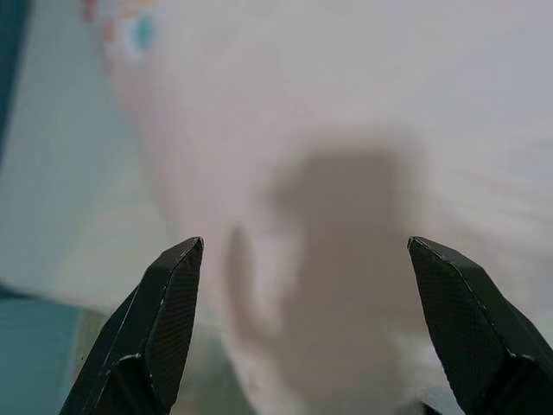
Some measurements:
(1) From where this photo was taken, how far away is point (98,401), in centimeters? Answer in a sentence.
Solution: In camera coordinates, point (98,401) has a depth of 6.1 centimeters.
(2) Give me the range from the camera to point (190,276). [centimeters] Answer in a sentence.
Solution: Along the camera's viewing axis, point (190,276) is 10.0 centimeters out.
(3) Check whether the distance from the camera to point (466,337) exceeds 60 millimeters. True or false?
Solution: True
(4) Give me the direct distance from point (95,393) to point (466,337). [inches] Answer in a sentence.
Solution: Between point (95,393) and point (466,337), the distance is 3.1 inches.
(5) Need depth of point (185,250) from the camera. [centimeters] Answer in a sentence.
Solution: The distance from the camera to point (185,250) is 10.2 centimeters.
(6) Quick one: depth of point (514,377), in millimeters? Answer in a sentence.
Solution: The z-distance from the camera to point (514,377) is 68 millimeters.
